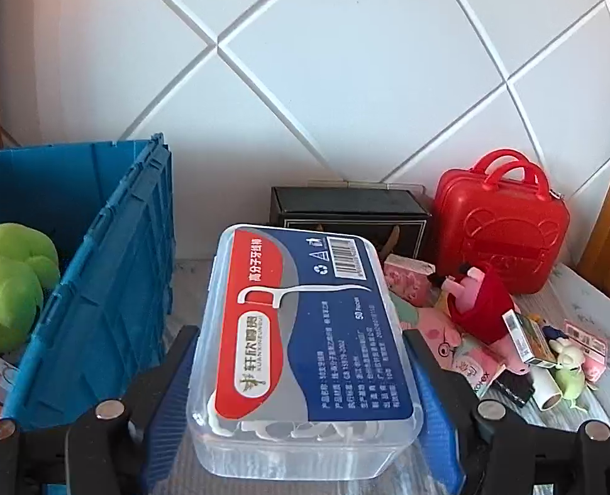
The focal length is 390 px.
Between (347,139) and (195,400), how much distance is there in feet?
2.245

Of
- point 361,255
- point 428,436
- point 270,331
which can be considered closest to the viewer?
point 428,436

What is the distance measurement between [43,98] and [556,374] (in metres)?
1.054

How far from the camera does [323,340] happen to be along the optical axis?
10.3 centimetres

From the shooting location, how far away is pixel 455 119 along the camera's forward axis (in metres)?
0.724

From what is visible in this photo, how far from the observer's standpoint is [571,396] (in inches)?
20.01

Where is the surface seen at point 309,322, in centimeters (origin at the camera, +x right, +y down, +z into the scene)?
(0.1, 2.1, 10.7)

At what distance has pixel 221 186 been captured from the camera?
728 millimetres

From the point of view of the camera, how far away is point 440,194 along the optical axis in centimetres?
73.4

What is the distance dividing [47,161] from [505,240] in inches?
33.23

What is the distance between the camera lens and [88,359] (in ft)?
0.711

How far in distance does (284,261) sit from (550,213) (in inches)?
28.87

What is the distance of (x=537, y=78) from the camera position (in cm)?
69.0

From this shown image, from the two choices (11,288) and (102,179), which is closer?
(11,288)

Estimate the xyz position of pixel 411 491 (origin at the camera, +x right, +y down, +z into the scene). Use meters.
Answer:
(0.137, 0.311, 0.407)

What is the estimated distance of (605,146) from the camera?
813 mm

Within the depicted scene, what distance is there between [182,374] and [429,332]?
1.718 feet

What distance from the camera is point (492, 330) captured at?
1.774 feet

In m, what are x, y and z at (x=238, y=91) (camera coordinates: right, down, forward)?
(-0.118, -0.277, 0.638)

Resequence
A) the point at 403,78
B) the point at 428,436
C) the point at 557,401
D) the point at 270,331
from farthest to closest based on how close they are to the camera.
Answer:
the point at 403,78 → the point at 557,401 → the point at 270,331 → the point at 428,436

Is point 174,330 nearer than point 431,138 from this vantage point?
Yes

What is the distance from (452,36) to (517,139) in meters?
0.294

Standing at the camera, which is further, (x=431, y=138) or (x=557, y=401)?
(x=431, y=138)
